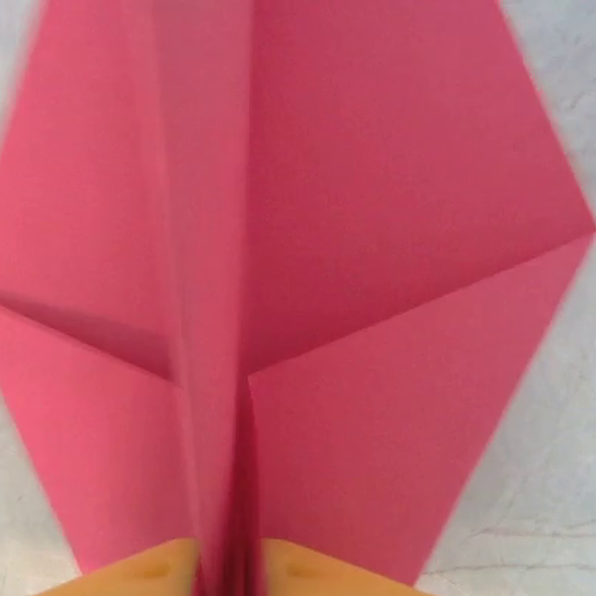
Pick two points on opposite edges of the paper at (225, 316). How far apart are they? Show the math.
Real size ~ 9.7 cm
Opposite edges: (11, 412), (567, 166)
Size in pixels = sqrt((567 - 11)**2 + (412 - 166)**2) = 608 px
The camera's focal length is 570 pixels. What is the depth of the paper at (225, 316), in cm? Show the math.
Distance from the camera = focal length * real size / size in pixels = 570 * 9.7 / 608 = 9.1 cm
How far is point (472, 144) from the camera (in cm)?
8.2
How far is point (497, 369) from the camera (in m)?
0.09
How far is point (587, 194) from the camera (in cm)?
9.3
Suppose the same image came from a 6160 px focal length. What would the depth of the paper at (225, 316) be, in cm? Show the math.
Distance from the camera = focal length * real size / size in pixels = 6160 * 9.7 / 608 = 98.3 cm
